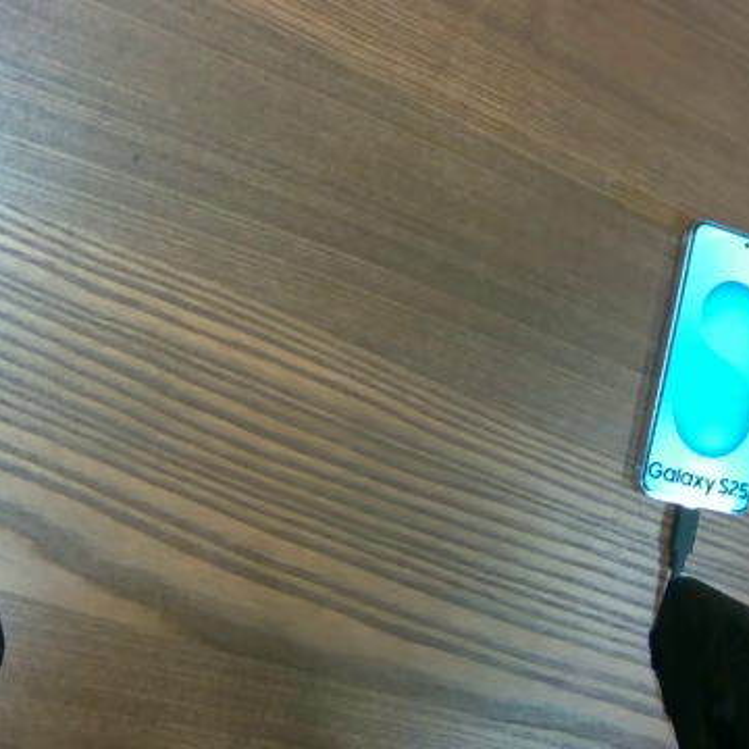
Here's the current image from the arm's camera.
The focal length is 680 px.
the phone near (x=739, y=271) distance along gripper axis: 27 cm
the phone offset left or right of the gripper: right by 22 cm
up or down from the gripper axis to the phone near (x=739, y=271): down
